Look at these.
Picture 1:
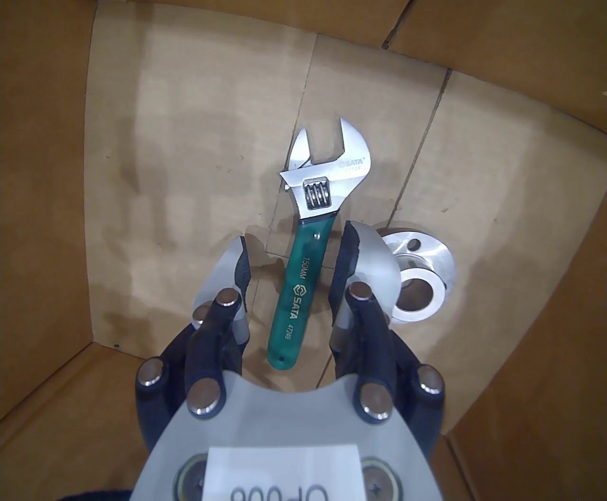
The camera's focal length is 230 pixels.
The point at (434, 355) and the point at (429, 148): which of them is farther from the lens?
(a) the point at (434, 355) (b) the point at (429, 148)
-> a
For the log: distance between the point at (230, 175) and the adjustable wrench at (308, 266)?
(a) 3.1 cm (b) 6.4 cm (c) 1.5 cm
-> b
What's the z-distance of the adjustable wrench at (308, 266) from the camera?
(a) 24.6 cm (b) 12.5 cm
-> b
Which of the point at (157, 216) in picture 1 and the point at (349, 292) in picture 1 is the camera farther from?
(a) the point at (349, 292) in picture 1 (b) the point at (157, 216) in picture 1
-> b
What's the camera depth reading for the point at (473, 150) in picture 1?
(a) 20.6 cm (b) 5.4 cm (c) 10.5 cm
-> c
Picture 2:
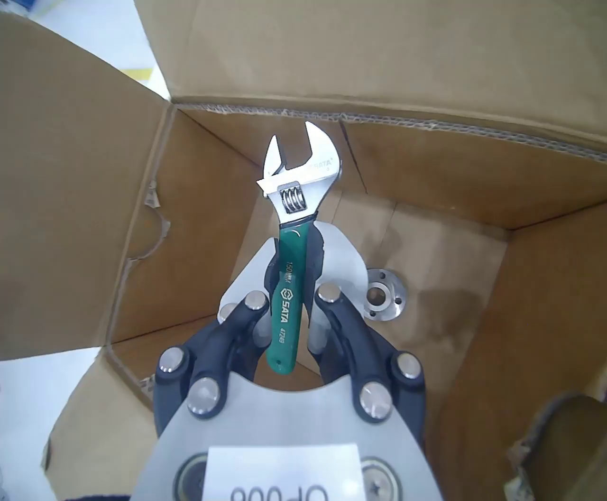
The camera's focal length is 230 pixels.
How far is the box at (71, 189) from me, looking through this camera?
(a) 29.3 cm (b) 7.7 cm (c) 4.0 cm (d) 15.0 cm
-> d
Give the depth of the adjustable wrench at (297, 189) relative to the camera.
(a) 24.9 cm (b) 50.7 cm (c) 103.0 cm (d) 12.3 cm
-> d
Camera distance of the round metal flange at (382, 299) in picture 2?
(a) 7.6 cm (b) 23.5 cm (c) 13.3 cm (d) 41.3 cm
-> b
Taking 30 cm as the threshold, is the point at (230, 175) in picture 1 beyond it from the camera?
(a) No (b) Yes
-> a
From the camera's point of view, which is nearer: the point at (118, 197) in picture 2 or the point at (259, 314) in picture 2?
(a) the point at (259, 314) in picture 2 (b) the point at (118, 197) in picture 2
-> a
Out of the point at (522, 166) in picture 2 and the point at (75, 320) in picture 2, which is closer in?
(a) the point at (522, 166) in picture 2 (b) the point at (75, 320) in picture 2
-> a
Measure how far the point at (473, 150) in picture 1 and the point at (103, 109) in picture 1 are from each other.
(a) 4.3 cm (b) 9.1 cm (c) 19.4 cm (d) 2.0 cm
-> c
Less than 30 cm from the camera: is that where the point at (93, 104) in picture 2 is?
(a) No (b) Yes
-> b
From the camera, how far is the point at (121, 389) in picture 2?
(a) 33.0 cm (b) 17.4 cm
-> b
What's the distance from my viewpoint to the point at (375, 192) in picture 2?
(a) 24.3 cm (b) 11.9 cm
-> a
